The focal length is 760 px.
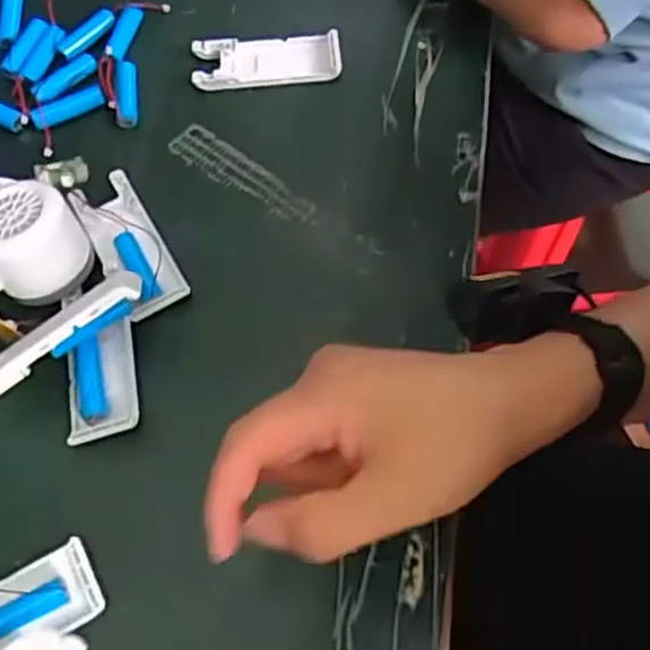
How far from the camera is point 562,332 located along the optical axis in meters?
0.358

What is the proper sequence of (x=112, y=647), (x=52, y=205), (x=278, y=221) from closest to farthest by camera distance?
1. (x=112, y=647)
2. (x=52, y=205)
3. (x=278, y=221)

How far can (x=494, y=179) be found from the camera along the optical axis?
734mm

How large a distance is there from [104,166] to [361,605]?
31.5cm

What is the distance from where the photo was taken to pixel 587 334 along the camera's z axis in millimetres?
351

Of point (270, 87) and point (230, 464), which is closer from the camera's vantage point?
point (230, 464)

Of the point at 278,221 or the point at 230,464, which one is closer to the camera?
the point at 230,464

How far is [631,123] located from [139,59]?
0.450 meters

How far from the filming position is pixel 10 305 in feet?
1.482

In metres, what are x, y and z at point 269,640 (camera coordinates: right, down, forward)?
(-0.028, 0.157, 0.394)

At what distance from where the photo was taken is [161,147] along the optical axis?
0.515 m

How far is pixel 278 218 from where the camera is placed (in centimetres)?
48.8

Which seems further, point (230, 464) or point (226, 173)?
point (226, 173)

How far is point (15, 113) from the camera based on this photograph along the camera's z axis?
1.696 ft

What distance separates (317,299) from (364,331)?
0.114 feet

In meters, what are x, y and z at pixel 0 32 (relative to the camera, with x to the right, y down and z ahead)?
(-0.241, -0.218, 0.550)

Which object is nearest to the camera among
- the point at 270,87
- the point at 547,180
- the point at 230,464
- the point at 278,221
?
the point at 230,464

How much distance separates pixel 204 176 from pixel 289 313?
118mm

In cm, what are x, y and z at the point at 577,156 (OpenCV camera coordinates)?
(24.3, -16.3, 72.1)

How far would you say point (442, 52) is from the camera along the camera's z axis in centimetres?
54.0

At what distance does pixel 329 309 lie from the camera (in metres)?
0.460

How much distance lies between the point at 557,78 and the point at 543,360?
0.433 meters
